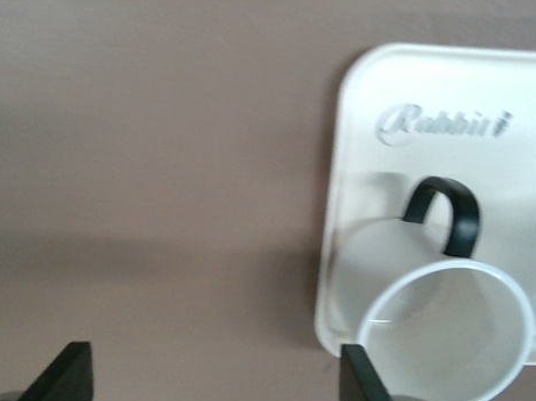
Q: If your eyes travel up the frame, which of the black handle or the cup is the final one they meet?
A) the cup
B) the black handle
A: B
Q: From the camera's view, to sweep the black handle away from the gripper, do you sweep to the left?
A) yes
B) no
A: B
